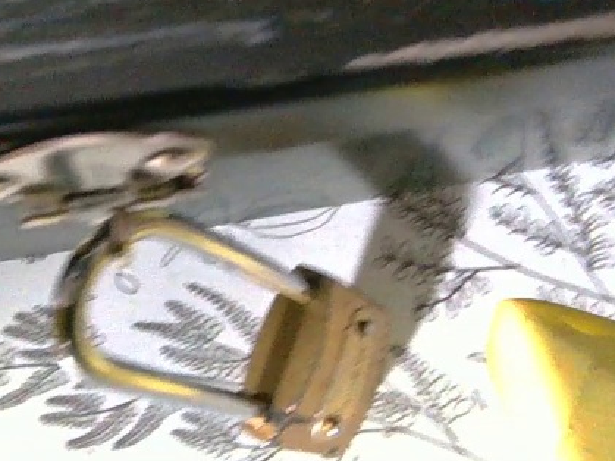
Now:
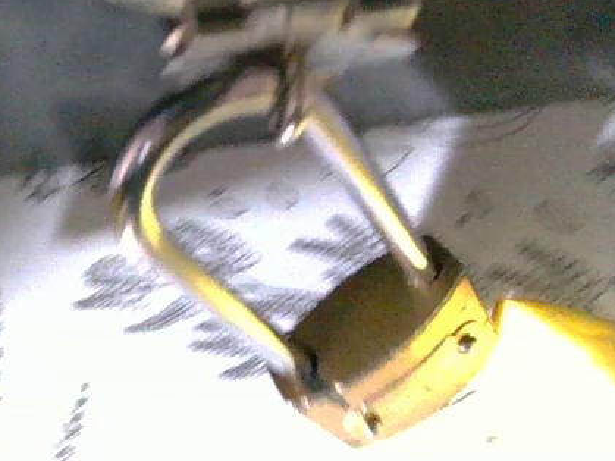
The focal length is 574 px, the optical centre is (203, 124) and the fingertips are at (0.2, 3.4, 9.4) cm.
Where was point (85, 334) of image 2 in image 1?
out of view
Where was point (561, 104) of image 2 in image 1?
[353, 203]
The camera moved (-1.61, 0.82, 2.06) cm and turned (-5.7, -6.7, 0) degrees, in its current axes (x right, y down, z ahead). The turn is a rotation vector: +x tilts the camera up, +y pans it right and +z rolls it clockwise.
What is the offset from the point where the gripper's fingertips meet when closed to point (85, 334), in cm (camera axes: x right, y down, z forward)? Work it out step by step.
Same point in image 1: out of view, so can't triangulate
Depth: about 10.4 cm
Right of the camera = (x - centre x) * depth / focal length = (85 - 203) * 10.4 / 574 = -2.1 cm
Down from the camera = (y - centre y) * depth / focal length = (334 - 124) * 10.4 / 574 = 3.8 cm
Offset = (right, down, depth) - fingertips = (-2.1, 3.8, 10.4) - (0.2, 3.4, 9.4) = (-2.3, 0.4, 1.0) cm
Between the fingers? maybe
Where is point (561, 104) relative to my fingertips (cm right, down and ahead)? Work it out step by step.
Same point in image 1: (353, 203)
Lens distortion: small
Without the rotation = (353, 203) rotated by (5.7, 6.7, 0) degrees = (426, 147)
Parallax in x = 426 - 561 = -135 px
Pixels from centre = 426 - 203 = 223 px
Depth = (focal length * move right - pixels from centre * move ahead) / parallax = (574 * (-1.61) - 223 * 2.06) / (-135) = (-924.14 - 459.38) / (-135) = -1383.52 / (-135) = 10.2 cm
Right of the camera = (x - centre x) * depth / focal length = (561 - 203) * 10.2 / 574 = 6.4 cm
Down from the camera = (y - centre y) * depth / focal length = (104 - 124) * 10.2 / 574 = -0.4 cm
Offset = (right, down, depth) - fingertips = (6.4, -0.4, 10.2) - (0.2, 3.4, 9.4) = (6.2, -3.8, 0.8) cm
Between the fingers? no
